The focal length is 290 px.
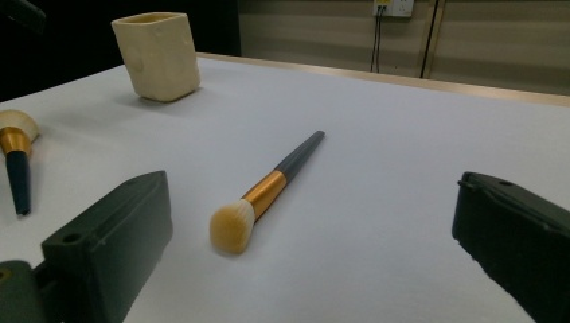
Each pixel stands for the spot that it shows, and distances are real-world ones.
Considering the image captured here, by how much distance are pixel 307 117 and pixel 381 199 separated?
16.1 centimetres

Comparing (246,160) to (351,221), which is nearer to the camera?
(351,221)

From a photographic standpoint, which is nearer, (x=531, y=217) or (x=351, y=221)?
(x=531, y=217)

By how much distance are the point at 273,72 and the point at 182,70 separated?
160 mm

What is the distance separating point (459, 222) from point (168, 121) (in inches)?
14.02

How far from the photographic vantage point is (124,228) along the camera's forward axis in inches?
2.59

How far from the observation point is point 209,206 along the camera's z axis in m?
0.238

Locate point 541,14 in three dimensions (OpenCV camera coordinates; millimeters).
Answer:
(959, -548, 1087)

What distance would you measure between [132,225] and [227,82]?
1.441 feet

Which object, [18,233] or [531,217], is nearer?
[531,217]

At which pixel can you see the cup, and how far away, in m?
[157, 54], 0.384 m

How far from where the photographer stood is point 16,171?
0.273m

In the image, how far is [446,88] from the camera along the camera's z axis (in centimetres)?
44.3

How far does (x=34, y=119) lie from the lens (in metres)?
0.405

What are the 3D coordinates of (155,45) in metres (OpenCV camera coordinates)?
(-0.167, -0.150, 0.377)

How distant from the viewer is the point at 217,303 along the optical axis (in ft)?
0.557

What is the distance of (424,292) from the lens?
0.167m

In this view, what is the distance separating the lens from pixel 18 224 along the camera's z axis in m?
0.234
